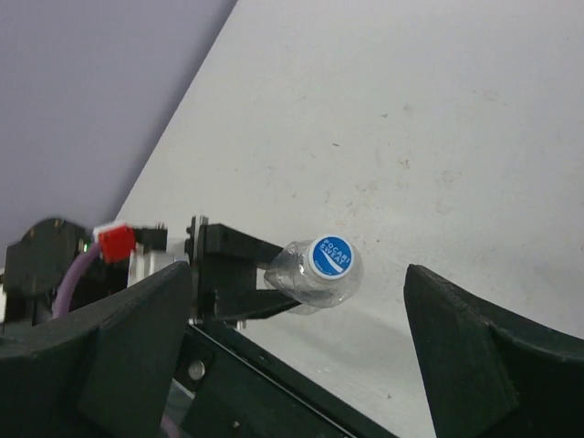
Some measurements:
<question>Does the blue-and-white cap seen at (330, 253) have to be pushed rightward to align with the gripper, assuming the gripper remains in place?
[A] No
[B] Yes</question>
<answer>[A] No</answer>
<question>Straight-line distance from the fingertips of the gripper to the labelled bottle: greater than 20 centimeters?
[A] Yes
[B] No</question>
<answer>[B] No</answer>
